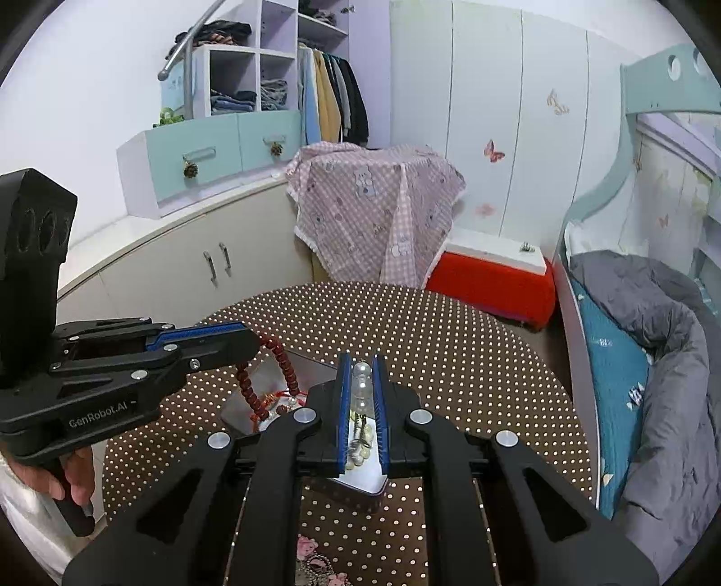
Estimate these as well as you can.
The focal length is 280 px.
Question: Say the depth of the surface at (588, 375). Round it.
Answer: approximately 62 cm

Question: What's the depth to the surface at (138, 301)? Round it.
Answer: approximately 58 cm

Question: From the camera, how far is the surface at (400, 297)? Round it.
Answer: approximately 43 cm

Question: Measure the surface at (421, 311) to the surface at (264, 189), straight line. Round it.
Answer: approximately 78 cm

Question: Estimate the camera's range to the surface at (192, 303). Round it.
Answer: approximately 76 cm

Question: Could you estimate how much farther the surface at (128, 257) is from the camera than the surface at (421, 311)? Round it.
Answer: approximately 13 cm

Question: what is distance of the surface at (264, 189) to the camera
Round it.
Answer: approximately 92 cm

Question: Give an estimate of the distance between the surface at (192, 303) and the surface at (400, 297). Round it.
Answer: approximately 67 cm

